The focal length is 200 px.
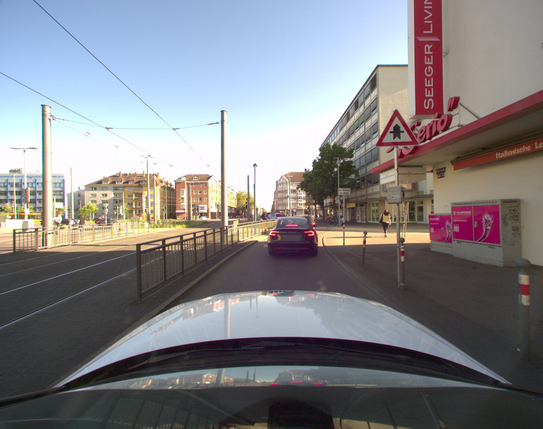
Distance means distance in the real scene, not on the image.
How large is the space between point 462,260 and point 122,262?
1022 centimetres

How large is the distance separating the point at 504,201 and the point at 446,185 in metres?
2.26

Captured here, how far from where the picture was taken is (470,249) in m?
6.01

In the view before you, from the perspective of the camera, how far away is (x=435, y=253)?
7.02 meters

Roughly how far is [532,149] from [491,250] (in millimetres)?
2545

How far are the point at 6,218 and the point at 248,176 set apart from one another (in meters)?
46.8

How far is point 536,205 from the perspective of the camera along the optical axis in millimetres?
4876

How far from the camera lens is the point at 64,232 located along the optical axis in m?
9.61

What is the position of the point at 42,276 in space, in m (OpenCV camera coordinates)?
(-5.63, 1.50, 4.90)

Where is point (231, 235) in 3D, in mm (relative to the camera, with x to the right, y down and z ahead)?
(-1927, 956, 8942)

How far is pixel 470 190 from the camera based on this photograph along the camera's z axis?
651 centimetres

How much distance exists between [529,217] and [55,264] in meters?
13.0

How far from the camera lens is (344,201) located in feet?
126

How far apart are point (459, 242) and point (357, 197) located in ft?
89.1

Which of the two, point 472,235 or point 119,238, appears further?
point 119,238

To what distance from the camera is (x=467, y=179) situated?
6.59 metres

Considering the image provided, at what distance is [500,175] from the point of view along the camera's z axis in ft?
18.5

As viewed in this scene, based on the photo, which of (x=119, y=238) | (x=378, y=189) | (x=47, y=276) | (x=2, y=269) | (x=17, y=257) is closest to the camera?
(x=47, y=276)

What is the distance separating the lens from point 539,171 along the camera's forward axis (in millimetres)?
4819

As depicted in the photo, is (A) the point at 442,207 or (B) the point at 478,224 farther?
(A) the point at 442,207

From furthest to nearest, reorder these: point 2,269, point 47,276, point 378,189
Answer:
point 378,189, point 2,269, point 47,276

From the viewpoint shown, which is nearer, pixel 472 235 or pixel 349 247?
pixel 472 235

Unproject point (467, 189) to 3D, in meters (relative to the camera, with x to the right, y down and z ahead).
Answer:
(6.24, -0.76, 6.58)
